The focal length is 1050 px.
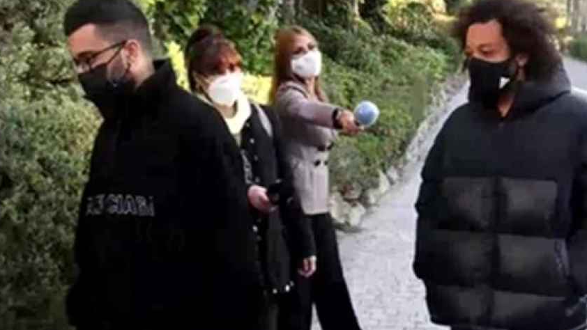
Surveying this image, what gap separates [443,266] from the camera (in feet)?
10.7

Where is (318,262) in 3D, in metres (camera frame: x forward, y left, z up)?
(5.11, -0.12, -0.47)

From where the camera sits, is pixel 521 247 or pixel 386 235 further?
pixel 386 235

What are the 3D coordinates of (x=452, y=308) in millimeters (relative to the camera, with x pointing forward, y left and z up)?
(3248, -496, -448)

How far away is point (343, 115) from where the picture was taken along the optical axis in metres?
4.56

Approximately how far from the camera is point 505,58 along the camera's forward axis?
10.5 feet

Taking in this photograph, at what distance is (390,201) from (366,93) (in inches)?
91.9

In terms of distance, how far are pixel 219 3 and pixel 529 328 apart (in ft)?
33.9

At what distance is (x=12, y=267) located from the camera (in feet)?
11.7

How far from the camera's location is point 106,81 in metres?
2.90

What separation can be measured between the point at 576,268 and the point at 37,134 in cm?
195

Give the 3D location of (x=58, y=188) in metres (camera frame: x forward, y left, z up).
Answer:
(3.84, 0.84, -0.09)

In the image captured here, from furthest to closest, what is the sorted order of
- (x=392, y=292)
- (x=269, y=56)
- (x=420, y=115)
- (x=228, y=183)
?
(x=420, y=115), (x=269, y=56), (x=392, y=292), (x=228, y=183)

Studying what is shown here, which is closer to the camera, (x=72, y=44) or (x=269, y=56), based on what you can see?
(x=72, y=44)

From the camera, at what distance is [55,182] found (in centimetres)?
384

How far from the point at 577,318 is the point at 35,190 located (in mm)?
1907

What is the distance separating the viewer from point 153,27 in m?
8.99

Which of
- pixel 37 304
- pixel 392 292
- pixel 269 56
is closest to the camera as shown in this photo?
pixel 37 304

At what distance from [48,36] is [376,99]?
368 inches

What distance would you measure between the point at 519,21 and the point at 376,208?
7931 mm

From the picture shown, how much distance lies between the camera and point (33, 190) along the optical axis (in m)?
3.76

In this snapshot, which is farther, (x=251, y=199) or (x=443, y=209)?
(x=251, y=199)

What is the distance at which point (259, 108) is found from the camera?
444 cm
